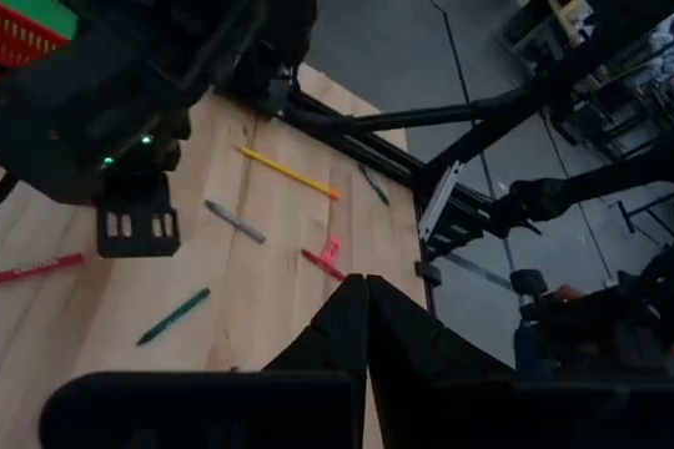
> From the wrist camera view, is the red crayon at column 35, row 268 on the gripper's left side?
A: Yes B: No
A
> If the end effector travels 7in straight along where it's pointed, does it stop short of the red crayon at column 35, row 268?
A: Yes B: No
A
